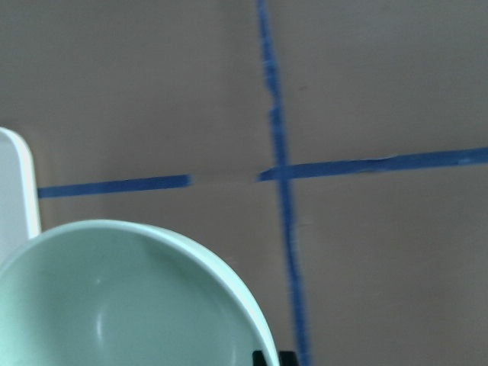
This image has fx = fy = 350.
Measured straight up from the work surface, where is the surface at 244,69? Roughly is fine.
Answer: 0 cm
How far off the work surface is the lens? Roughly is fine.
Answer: 25 cm
